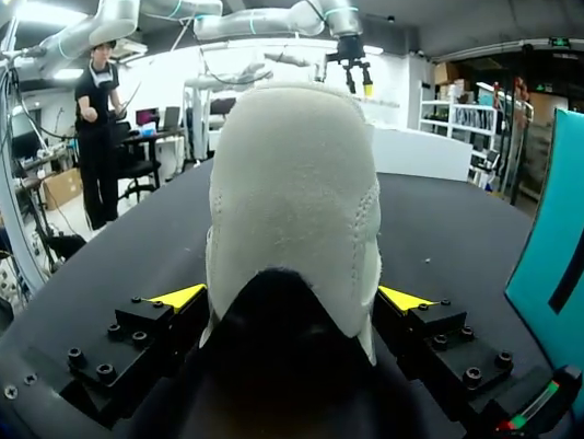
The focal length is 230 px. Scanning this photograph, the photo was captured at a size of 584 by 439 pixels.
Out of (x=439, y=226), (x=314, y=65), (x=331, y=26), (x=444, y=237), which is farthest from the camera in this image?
(x=314, y=65)

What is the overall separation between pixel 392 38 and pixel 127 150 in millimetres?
5155

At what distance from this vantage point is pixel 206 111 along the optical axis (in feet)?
6.542

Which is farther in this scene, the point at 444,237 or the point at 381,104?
the point at 381,104

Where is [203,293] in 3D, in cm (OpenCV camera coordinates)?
(-4.2, 3.6, 10.1)

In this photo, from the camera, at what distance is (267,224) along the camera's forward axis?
0.072 metres

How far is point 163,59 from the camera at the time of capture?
3.501m

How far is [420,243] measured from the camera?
21.0 cm

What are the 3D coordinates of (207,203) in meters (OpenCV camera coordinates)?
(-0.112, -0.021, 0.292)

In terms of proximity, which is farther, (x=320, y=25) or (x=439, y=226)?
(x=320, y=25)

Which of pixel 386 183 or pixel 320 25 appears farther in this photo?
pixel 320 25

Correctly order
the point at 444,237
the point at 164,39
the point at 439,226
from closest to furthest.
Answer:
the point at 444,237 → the point at 439,226 → the point at 164,39

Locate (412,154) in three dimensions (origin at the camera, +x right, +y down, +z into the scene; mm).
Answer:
(269, -141, 451)

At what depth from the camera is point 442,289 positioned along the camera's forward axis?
0.147 meters

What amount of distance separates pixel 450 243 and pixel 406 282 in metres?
0.099

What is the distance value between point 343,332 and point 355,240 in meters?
0.035

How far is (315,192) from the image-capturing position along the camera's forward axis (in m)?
0.070

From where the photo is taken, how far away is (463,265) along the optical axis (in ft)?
0.561

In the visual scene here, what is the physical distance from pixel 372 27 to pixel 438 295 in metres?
5.363

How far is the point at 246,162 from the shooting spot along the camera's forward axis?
0.070m

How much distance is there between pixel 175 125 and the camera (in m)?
2.101

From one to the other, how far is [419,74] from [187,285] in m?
5.568

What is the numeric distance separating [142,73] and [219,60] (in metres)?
2.032
